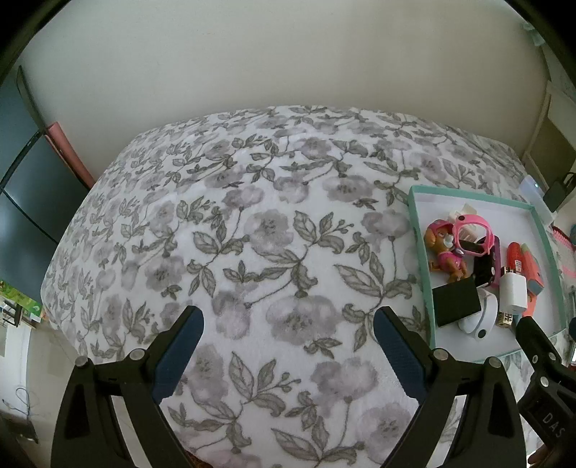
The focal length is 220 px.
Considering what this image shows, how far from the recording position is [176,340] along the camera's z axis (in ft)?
0.254

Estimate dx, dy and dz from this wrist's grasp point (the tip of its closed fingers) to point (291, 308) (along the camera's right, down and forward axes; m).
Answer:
(0.005, 0.032, 0.106)

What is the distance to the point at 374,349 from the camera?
0.652 feet

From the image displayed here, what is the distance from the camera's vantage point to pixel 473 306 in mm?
154

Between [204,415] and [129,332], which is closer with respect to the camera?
[204,415]

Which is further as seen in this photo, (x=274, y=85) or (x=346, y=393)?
(x=274, y=85)

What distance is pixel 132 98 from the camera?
1.716 ft

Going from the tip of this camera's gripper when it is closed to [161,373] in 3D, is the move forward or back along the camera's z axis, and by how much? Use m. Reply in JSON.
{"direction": "back", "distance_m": 0.069}

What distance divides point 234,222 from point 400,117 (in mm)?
437

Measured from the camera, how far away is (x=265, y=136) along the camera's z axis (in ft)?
1.382

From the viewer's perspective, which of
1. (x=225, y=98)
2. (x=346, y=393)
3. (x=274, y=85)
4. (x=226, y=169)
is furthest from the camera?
(x=225, y=98)

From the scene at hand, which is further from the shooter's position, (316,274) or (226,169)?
(226,169)

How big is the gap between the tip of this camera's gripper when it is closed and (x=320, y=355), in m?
0.112

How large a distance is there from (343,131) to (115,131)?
0.965 meters

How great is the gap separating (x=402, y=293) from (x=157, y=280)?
1.064 feet

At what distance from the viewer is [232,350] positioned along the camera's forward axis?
22.1 cm

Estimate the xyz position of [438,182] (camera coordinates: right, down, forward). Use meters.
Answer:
(0.249, -0.107, 0.292)

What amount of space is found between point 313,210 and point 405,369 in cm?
25.0

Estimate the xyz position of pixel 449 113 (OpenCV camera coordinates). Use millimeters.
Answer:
(417, -344, 371)

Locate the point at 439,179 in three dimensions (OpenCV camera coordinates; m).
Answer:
(0.254, -0.113, 0.294)

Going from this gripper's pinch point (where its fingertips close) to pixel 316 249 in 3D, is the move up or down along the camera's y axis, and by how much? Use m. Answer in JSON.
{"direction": "up", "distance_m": 0.032}

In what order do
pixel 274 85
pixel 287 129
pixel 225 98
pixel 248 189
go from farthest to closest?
pixel 225 98, pixel 274 85, pixel 287 129, pixel 248 189

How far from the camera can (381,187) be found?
30.1 centimetres

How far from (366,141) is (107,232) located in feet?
1.854

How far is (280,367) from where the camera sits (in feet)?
0.673

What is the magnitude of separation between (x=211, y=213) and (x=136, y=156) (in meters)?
0.459

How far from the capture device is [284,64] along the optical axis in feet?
1.349
